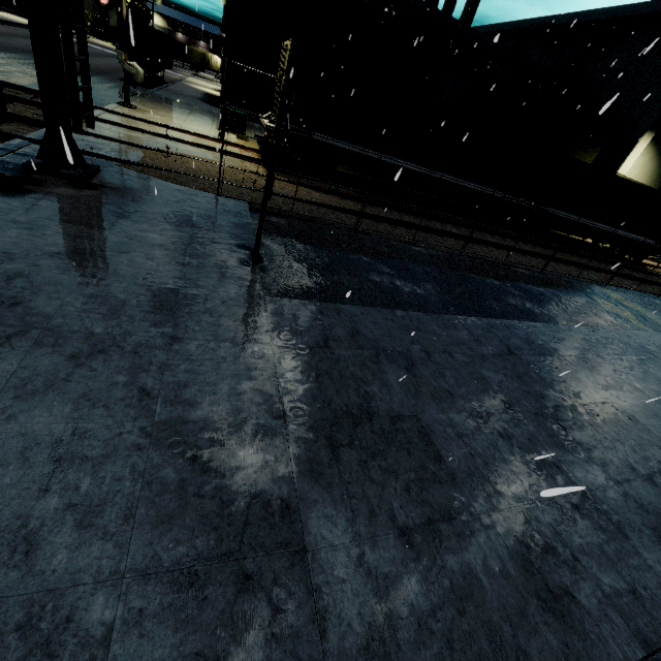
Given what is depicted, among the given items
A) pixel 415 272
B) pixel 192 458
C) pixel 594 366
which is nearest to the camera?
pixel 192 458

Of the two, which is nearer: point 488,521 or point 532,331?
point 488,521

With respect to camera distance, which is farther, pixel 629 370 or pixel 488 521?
pixel 629 370

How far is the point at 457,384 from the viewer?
16.4ft

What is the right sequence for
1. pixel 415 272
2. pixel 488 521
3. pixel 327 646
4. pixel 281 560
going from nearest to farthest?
pixel 327 646 < pixel 281 560 < pixel 488 521 < pixel 415 272

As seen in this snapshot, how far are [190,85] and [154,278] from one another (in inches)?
1570

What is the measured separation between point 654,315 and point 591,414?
13.0 m

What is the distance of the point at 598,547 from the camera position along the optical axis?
340 centimetres

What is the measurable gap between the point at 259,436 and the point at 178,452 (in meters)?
0.74

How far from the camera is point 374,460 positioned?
3.46 metres

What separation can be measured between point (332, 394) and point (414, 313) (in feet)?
10.4

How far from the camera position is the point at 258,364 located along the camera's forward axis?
4125 mm

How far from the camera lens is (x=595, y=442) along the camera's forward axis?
485 centimetres

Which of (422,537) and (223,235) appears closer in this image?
(422,537)

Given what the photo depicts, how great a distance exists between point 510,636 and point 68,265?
632 cm

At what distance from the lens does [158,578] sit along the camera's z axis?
221cm

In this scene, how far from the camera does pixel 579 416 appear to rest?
5285 mm

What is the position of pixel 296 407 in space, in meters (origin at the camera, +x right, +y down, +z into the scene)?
(-0.38, 0.87, 3.73)

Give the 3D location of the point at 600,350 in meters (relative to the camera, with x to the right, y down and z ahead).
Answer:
(6.42, 0.48, 7.86)

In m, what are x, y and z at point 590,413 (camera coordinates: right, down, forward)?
(4.28, 1.37, 5.45)

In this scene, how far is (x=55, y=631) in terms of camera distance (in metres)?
1.89

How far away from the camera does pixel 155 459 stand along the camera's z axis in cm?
283

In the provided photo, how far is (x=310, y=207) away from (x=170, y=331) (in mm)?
7340
